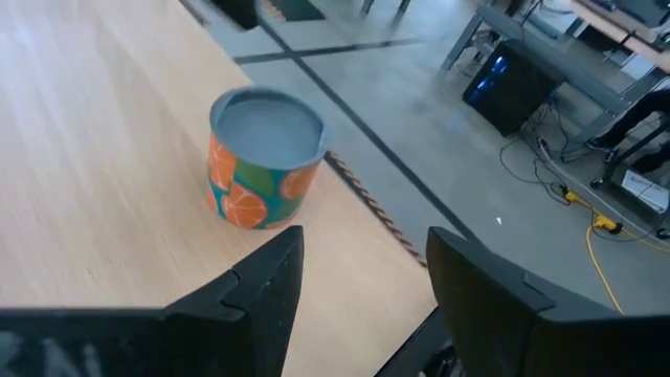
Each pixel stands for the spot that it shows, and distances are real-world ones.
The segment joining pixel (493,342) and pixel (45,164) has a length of 9.0 in.
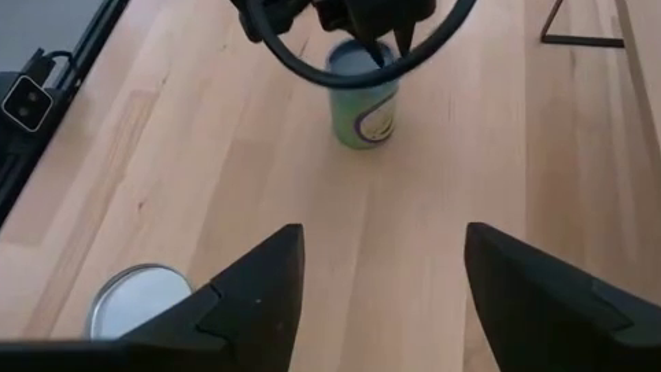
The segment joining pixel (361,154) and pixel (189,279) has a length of 7.4 in.
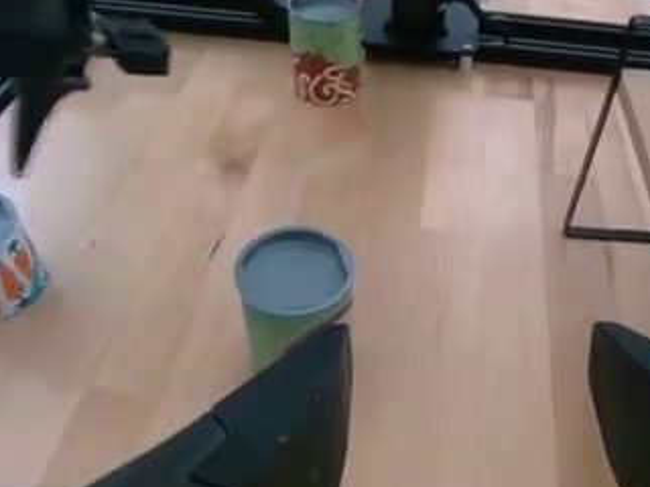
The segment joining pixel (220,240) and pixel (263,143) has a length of 4.5 in.
